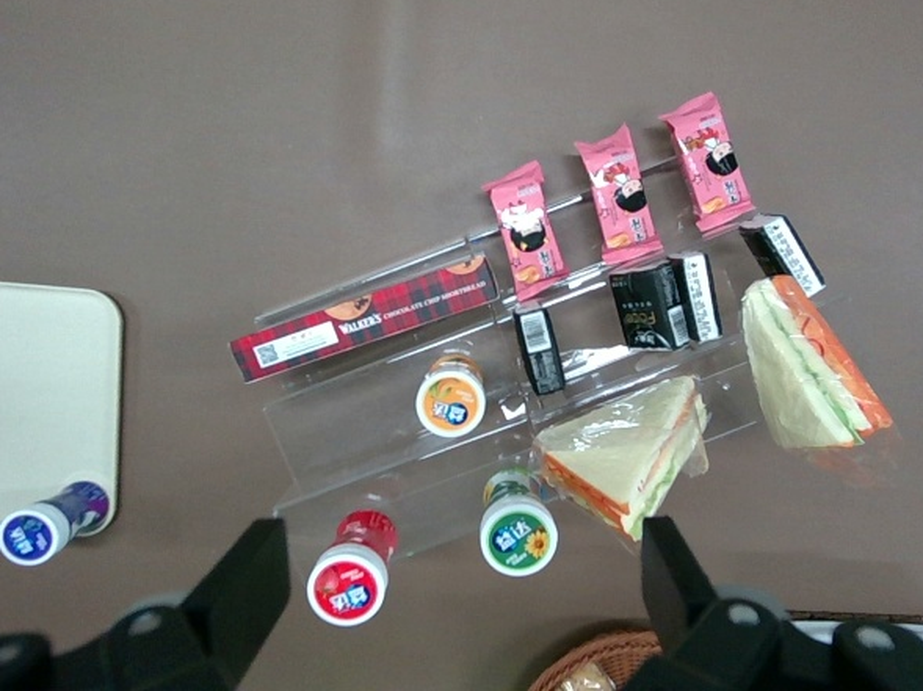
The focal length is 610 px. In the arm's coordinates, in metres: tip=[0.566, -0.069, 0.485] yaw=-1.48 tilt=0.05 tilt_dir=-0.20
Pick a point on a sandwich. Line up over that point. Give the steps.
Sandwich: at (627, 456)
Spot straight below the gripper: (495, 332)
Error right in the picture ≈ 0.095 m
Error up in the picture ≈ -0.071 m
Picture right, in the arm's axes = (cos(yaw), sin(yaw)) = (cos(-1.48), sin(-1.48)) = (0.091, -0.996)
Picture up, in the arm's axes = (-sin(yaw), cos(yaw)) = (0.996, 0.091)
Move = error right · picture right + error up · picture up = 0.095 · (0.091, -0.996) + (-0.071) · (0.996, 0.091) = (-0.062, -0.101) m
Goal = tip + move = (0.566, -0.069) + (-0.062, -0.101) = (0.504, -0.170) m
Distance to move = √((-0.062)² + (-0.101)²) = 0.119 m
Lined up already (within 0.02 m)? 0.119 ≥ 0.02, so no
